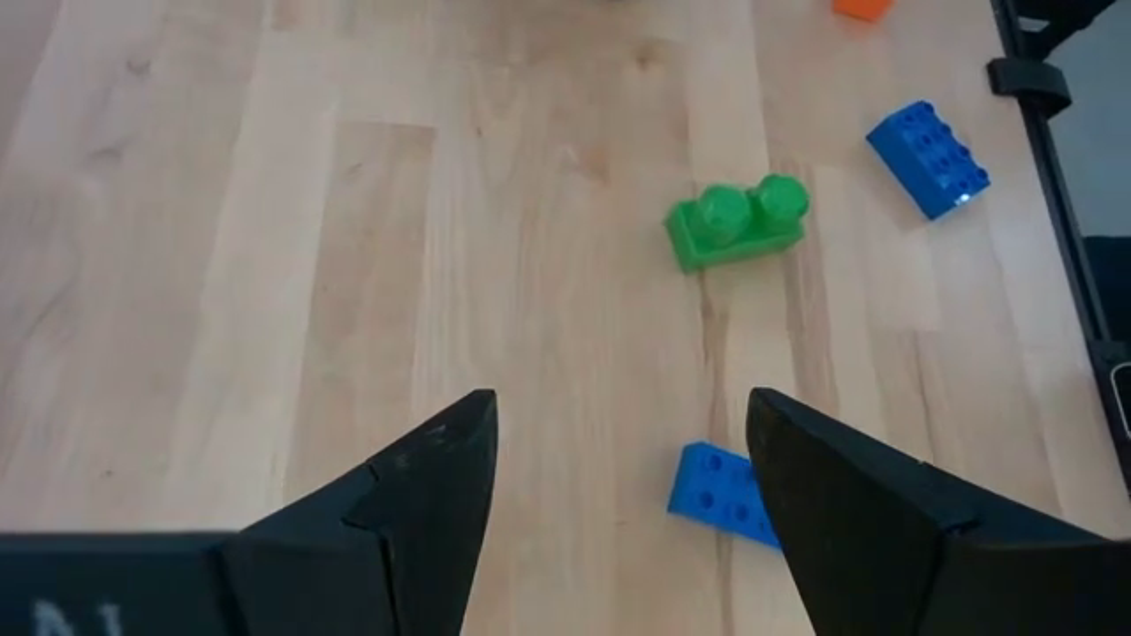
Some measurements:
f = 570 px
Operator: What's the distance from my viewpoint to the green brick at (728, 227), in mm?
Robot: 271mm
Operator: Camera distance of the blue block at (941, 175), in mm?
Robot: 319mm
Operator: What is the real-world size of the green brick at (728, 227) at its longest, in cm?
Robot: 6.8cm
